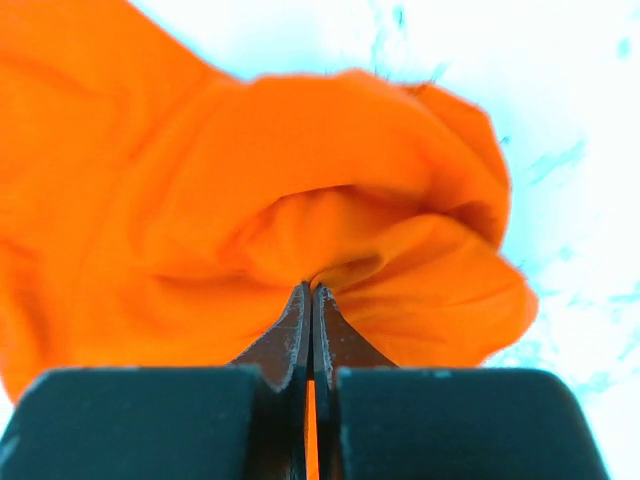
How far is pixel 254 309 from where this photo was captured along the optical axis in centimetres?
21.1

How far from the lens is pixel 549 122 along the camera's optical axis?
22.7cm

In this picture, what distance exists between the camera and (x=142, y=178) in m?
0.221

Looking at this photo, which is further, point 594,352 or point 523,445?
point 594,352

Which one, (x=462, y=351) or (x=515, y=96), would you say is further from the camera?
(x=515, y=96)

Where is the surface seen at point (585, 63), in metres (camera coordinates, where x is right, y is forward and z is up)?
(0.154, 0.223, 0.102)

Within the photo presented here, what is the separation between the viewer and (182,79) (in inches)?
9.10

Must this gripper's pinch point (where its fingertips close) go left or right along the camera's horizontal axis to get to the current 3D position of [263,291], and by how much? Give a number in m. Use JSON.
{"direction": "left", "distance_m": 0.028}

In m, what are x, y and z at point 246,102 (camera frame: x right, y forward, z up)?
(-0.037, 0.202, 0.072)

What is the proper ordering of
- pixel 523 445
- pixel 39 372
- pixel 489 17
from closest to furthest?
pixel 523 445 < pixel 489 17 < pixel 39 372

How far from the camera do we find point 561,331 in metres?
0.238

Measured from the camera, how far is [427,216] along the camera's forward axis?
0.620 feet

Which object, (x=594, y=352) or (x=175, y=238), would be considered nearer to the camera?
(x=175, y=238)

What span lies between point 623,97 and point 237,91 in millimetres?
220

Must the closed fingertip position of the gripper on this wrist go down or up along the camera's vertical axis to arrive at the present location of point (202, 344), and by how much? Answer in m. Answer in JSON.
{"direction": "down", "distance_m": 0.037}

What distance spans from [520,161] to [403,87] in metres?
0.083

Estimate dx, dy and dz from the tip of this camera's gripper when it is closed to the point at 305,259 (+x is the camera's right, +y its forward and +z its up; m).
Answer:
(-0.004, 0.044, 0.012)

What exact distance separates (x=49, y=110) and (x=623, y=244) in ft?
1.178

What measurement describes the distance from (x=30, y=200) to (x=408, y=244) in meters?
0.229

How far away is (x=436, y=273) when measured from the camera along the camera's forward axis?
0.626 ft

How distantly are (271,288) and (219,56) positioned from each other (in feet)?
0.475

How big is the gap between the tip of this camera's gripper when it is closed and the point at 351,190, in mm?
71

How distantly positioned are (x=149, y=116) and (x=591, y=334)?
29.9cm

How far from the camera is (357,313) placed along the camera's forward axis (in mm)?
194

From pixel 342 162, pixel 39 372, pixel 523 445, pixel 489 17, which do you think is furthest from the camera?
pixel 39 372

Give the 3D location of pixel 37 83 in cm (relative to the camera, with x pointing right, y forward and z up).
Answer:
(-17.3, 23.9, 9.7)

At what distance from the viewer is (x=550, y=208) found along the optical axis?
0.232 metres
